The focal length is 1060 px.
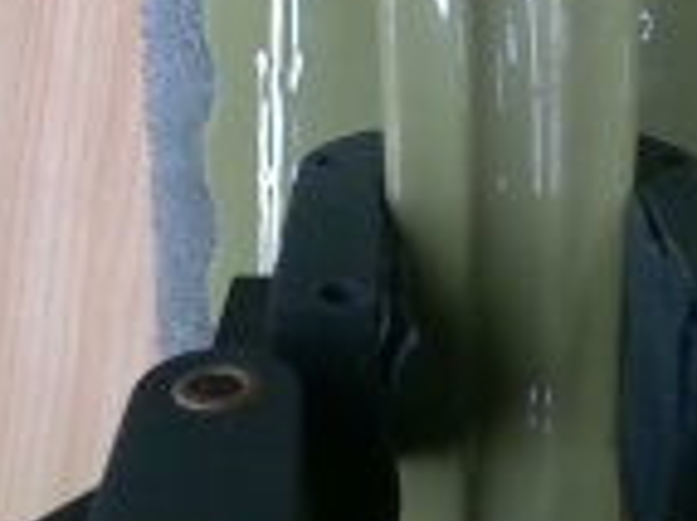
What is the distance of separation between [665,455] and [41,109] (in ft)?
1.169

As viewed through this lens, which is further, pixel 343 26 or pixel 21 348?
pixel 21 348

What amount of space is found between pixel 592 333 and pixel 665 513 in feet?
0.052

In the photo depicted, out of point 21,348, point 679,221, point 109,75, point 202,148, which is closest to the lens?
point 679,221

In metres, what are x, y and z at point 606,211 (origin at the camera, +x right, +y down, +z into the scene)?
(0.022, -0.004, 0.089)

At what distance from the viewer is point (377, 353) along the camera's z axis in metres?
0.077

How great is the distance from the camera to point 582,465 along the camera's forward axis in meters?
0.092

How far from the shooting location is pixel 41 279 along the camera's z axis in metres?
0.413

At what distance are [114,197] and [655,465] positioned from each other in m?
0.326

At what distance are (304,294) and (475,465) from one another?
2.6 centimetres

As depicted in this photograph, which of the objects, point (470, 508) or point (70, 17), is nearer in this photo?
point (470, 508)

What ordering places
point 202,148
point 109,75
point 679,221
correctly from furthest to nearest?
1. point 109,75
2. point 202,148
3. point 679,221

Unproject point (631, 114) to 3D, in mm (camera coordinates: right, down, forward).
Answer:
(24, -12, 88)

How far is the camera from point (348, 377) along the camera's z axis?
76 millimetres

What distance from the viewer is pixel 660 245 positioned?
84mm

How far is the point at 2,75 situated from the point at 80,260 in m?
0.080

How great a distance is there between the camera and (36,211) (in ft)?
1.346

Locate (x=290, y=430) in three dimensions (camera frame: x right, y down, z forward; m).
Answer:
(-0.004, 0.011, 0.068)

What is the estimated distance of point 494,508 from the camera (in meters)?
0.094

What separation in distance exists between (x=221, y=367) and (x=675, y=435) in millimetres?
34

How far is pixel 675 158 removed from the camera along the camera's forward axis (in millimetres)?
95

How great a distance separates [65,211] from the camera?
0.402 m

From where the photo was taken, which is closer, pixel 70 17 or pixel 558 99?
pixel 558 99
